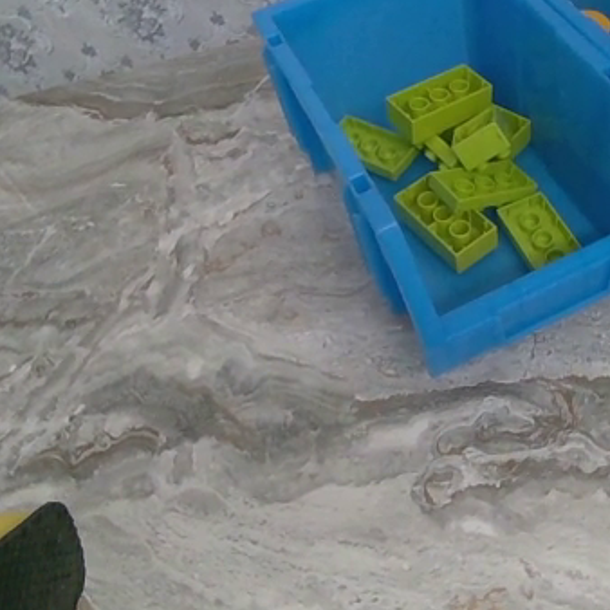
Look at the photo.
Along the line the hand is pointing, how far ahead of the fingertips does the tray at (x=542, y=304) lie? 10.4 inches.
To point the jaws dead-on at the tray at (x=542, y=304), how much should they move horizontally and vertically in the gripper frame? Right: 2.7 inches and down: 3.8 inches.
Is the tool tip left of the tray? Yes.
